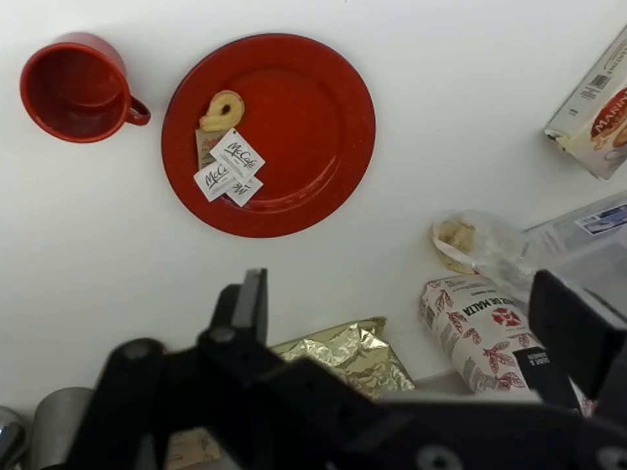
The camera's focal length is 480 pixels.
- Could you check if the steel jug is to the left or right of the printed packet in this image?
= left
- Pretend the robot grabs the red mug and brings it to the red plate @ 312,131. Does the gripper carry it left or right in the frame?
= right
- Getting the printed packet to the gold bag @ 345,360 means moving it which way on screen, right or left?
= left
- with the red mug as reference, is the gold bag @ 345,360 up or down in the image
= down
- Which way does the printed packet have to go in the picture to reach the steel jug? Up or down?
= down
- Is the red plate @ 312,131 under 100 millimetres across?
= No
- Look at the gold bag @ 345,360. Is the red mug farther from the camera than that, or closer?
= closer
- Which direction on screen, down or up, brings the steel jug to the red plate @ 312,131?
= up
